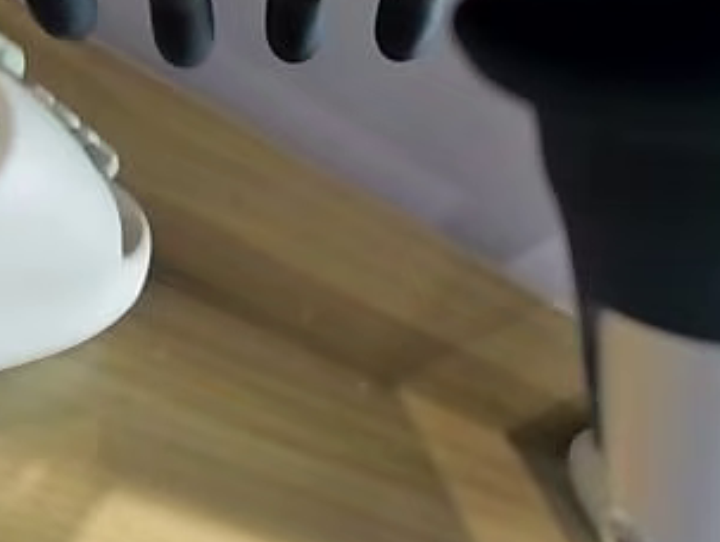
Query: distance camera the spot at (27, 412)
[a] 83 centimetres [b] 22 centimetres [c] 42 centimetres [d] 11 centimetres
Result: b
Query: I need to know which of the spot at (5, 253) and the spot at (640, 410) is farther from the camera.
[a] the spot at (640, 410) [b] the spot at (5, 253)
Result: b
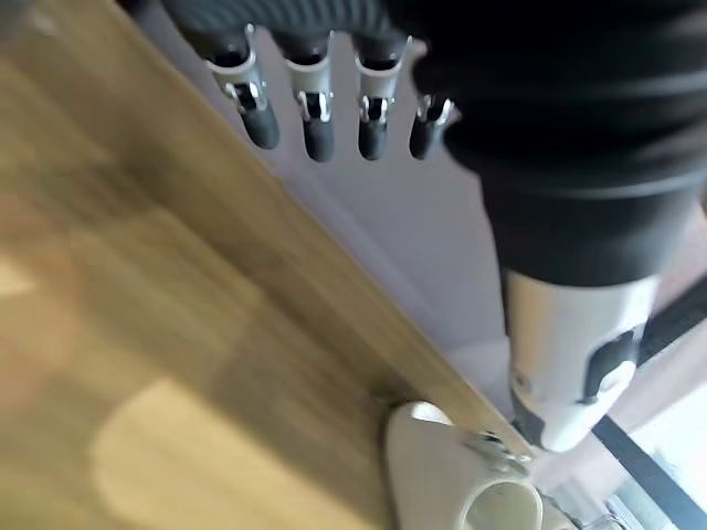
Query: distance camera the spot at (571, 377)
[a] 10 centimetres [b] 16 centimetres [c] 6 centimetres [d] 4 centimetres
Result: a
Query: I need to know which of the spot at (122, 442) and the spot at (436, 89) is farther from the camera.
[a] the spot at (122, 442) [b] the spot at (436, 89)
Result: a
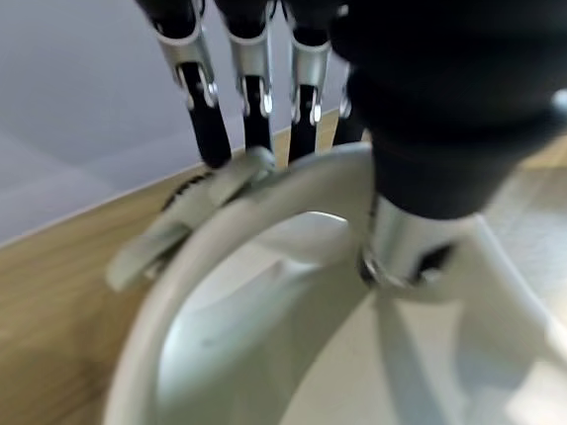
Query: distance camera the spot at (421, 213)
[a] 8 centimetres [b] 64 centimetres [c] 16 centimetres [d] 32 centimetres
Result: a
